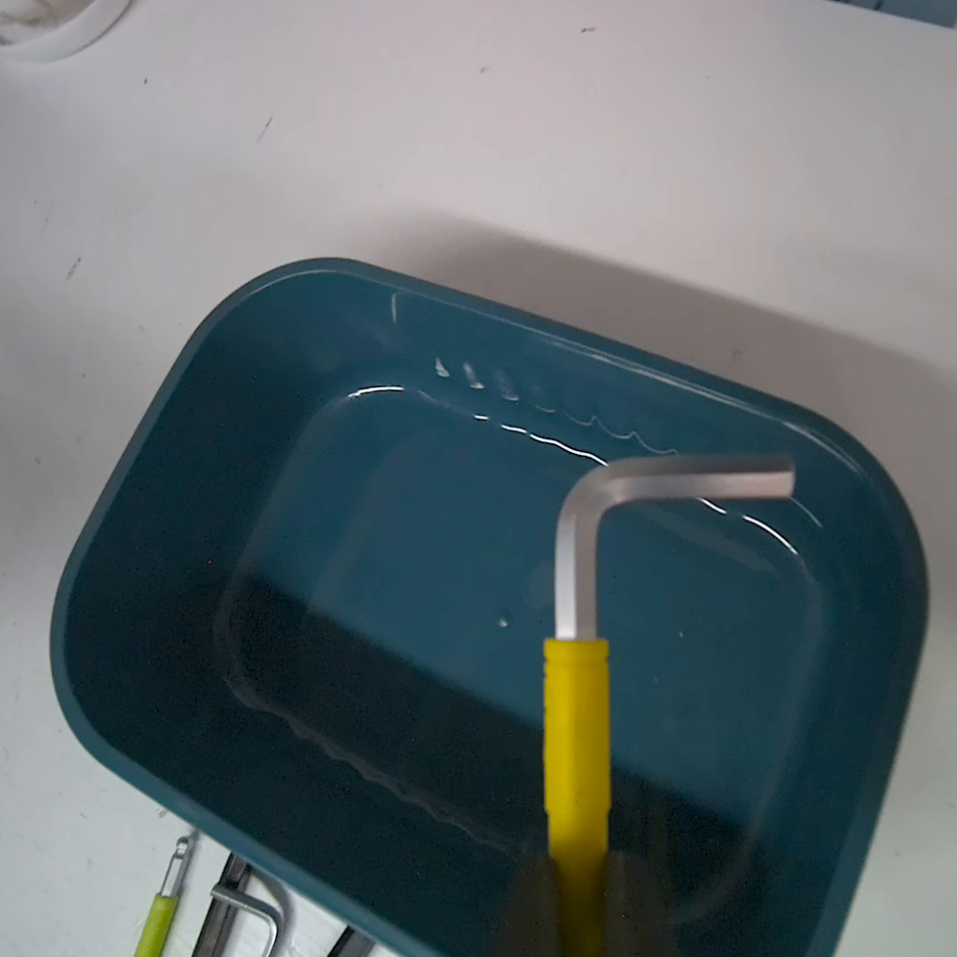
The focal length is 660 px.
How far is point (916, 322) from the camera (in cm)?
25.7
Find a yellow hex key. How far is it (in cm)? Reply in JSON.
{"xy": [576, 716], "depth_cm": 8.9}
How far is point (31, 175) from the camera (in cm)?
35.1
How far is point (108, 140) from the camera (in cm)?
34.9
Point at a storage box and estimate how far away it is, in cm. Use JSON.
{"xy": [141, 560], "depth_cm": 22.6}
